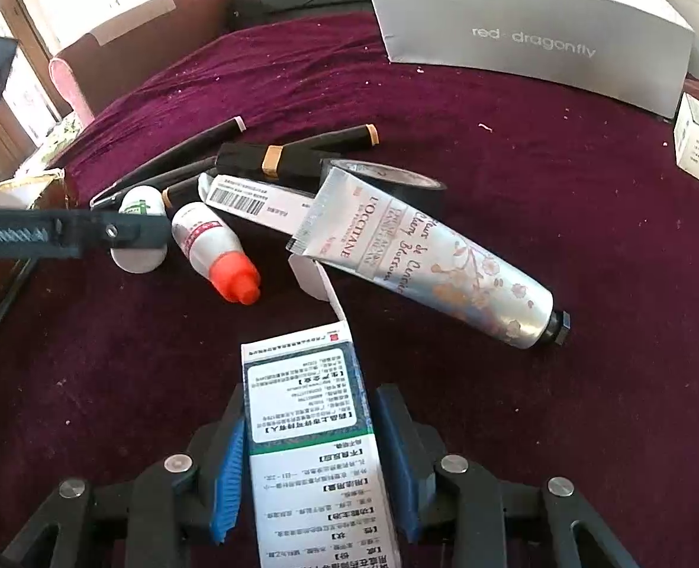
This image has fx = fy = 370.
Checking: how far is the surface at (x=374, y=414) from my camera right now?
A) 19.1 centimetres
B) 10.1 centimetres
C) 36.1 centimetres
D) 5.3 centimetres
B
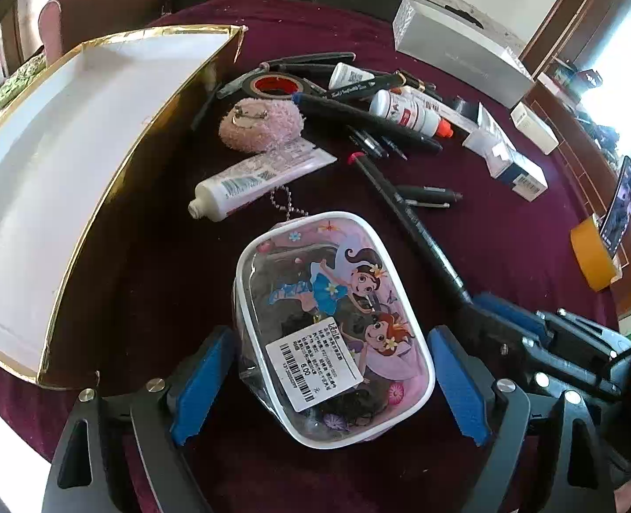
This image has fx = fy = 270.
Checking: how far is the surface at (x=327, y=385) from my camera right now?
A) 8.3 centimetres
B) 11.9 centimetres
A
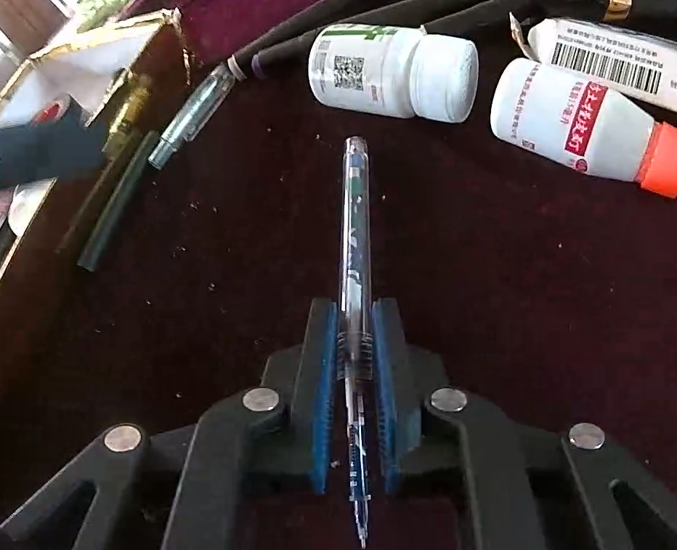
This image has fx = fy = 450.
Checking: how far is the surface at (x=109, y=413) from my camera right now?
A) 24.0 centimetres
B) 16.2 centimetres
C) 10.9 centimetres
B
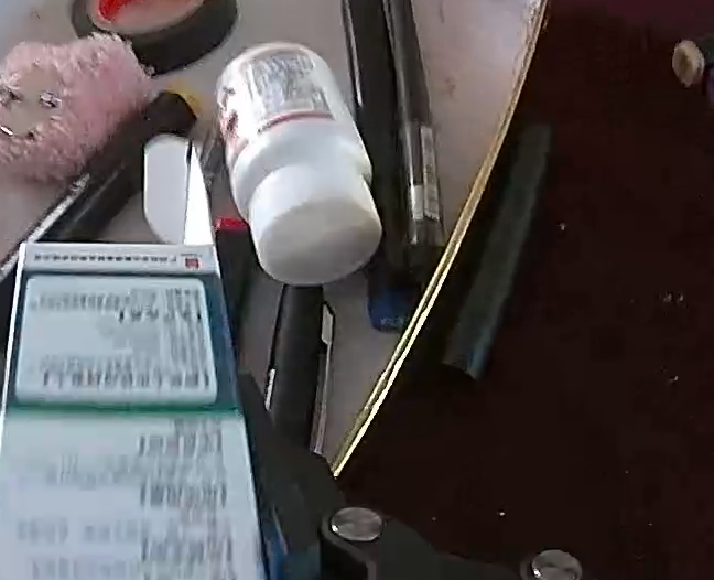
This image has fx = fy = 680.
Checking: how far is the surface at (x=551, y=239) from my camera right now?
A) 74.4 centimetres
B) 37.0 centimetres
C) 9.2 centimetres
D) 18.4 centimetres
D
